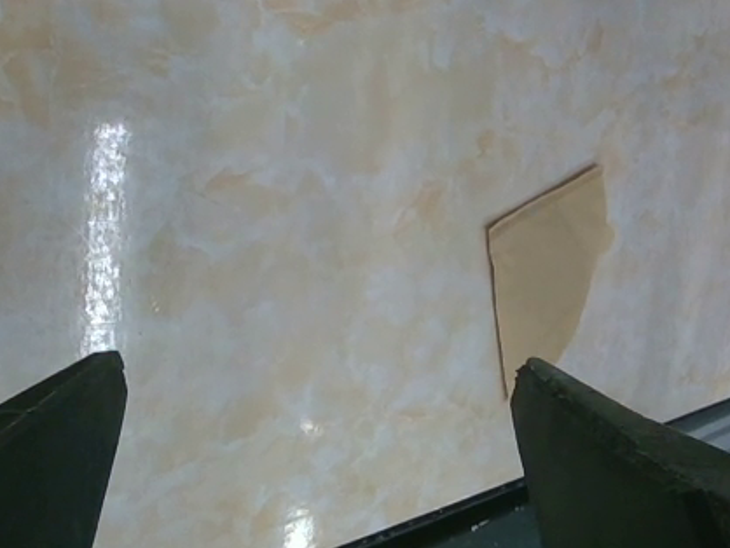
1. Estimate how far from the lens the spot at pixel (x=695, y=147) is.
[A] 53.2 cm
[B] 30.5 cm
A
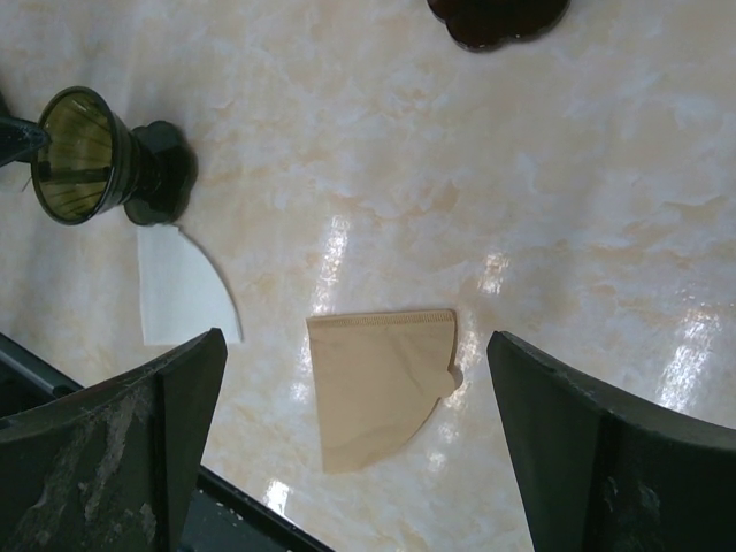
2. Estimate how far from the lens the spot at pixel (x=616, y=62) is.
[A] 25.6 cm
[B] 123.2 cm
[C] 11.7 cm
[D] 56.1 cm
A
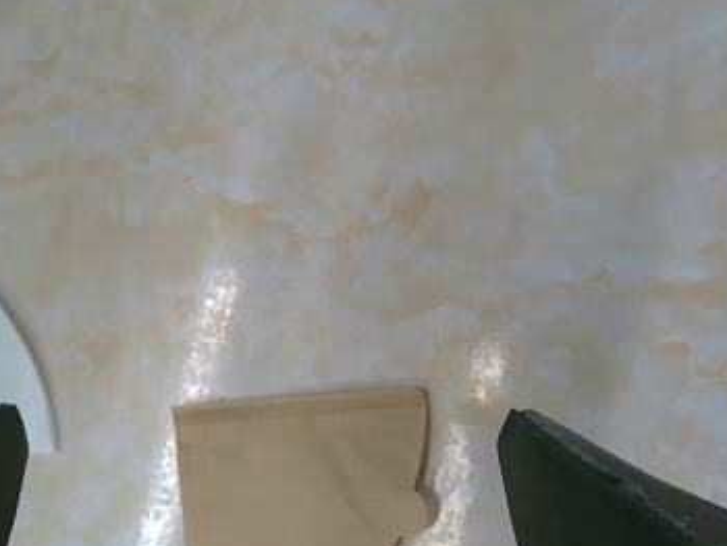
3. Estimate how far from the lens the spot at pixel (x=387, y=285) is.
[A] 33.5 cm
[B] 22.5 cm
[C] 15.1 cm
A
